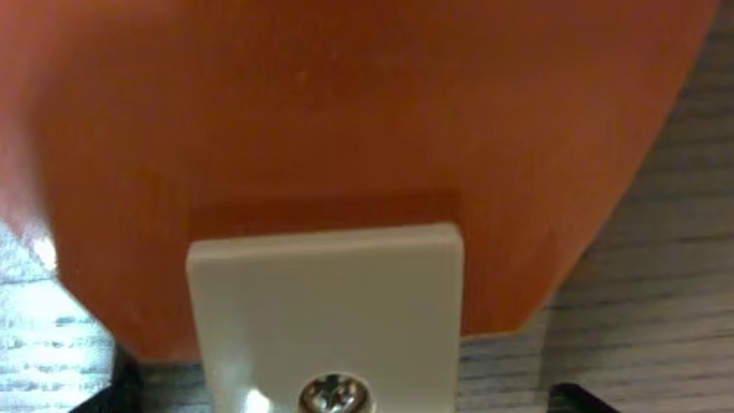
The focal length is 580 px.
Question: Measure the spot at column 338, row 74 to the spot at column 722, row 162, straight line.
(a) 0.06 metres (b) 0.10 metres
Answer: a

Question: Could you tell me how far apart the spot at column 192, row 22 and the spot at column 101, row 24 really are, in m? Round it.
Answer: 0.01 metres.

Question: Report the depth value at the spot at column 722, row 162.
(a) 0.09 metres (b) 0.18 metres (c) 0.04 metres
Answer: a

